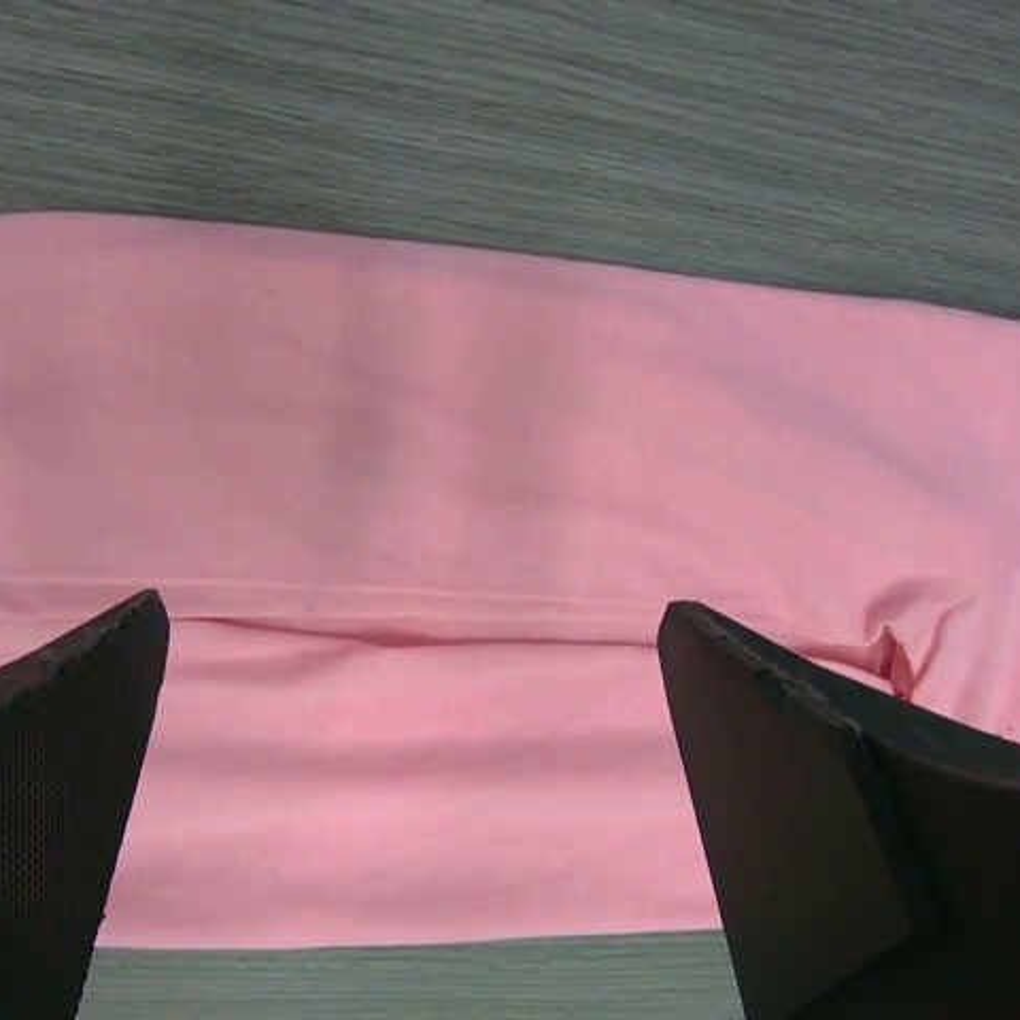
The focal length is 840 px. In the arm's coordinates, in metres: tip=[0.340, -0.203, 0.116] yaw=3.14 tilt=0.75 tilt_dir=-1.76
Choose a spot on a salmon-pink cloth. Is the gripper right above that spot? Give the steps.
Salmon-pink cloth: pixel (417, 483)
Spot straight below the gripper: (365, 529)
Offset right in the image ~ 0.016 m
Offset up in the image ~ 0.013 m
Image right, in the arm's axes = (cos(yaw), sin(yaw)) = (cos(3.14), sin(3.14)) = (-1.000, 0.002)
Image up, in the arm's axes = (-sin(yaw), cos(yaw)) = (-0.002, -1.000)
Move = offset right * image right + offset up * image up = 0.016 * (-1.000, 0.002) + 0.013 * (-0.002, -1.000) = (-0.016, -0.013) m
Goal = tip + move = (0.340, -0.203) + (-0.016, -0.013) = (0.324, -0.216) m
Length of the move = sqrt((-0.016)**2 + (-0.013)**2) = 0.021 m
Lined up (within 0.02 m)? 0.021 >= 0.02, so no
